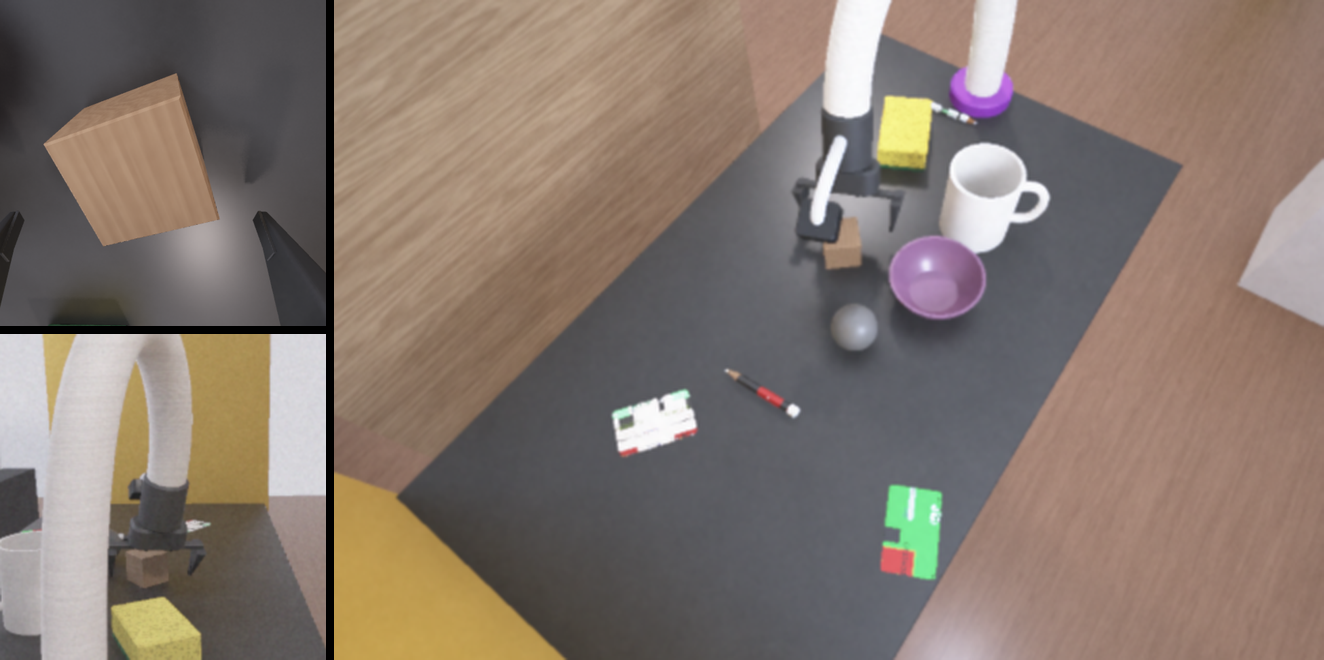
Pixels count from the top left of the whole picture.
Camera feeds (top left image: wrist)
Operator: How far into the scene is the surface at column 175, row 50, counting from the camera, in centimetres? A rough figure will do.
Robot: 10 centimetres.
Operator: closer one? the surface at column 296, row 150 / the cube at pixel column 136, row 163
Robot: The cube at pixel column 136, row 163.
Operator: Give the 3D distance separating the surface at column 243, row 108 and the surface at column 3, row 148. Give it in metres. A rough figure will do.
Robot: 0.12 metres.
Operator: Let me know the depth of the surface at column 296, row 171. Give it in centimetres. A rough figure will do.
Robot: 13 centimetres.
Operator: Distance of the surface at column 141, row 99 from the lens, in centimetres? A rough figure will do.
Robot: 8 centimetres.
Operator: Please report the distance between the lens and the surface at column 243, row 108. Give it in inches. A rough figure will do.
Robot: 5 inches.
